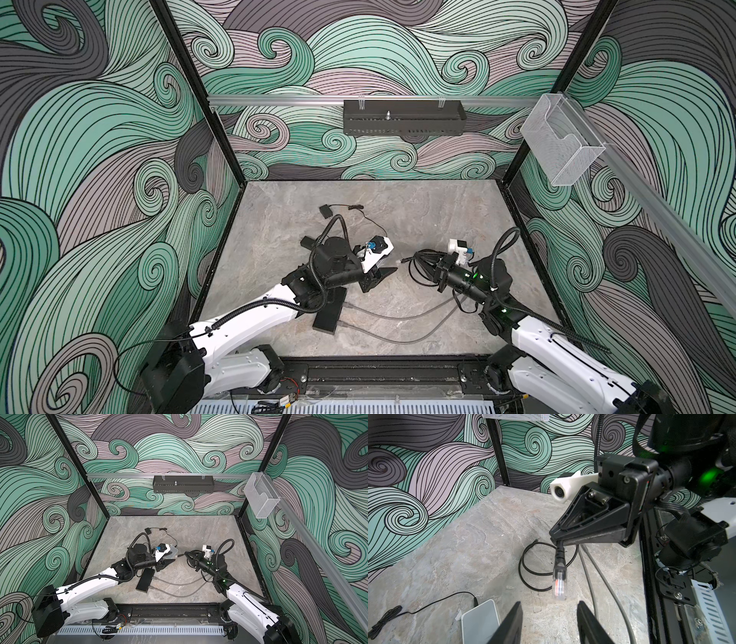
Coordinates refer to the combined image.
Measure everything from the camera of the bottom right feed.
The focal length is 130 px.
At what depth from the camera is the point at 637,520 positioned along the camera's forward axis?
0.479 ft

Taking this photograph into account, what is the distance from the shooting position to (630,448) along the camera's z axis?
491 mm

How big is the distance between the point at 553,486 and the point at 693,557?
13.34 inches

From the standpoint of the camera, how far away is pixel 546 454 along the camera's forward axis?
2.048 ft

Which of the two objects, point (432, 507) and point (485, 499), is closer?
point (432, 507)

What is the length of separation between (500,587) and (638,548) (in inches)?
16.82

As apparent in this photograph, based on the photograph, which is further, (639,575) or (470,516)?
(470,516)

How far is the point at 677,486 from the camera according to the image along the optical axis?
0.155 meters

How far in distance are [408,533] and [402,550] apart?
5.5 cm

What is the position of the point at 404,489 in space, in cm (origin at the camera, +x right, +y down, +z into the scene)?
(-47.0, -12.9, 41.7)

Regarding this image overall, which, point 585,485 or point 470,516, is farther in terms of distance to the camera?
point 470,516

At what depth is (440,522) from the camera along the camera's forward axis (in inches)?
20.93

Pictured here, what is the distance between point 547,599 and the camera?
0.318 metres

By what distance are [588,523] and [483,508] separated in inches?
23.24

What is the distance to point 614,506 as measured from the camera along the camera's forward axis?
133mm

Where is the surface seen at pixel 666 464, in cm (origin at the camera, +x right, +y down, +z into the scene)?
(13.6, -7.4, 15.0)

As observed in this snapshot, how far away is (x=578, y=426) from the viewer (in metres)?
0.511

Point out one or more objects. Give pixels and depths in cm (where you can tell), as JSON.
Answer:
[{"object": "black Ethernet cable", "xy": [560, 549]}, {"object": "white switch", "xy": [479, 621], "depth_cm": 27.4}]
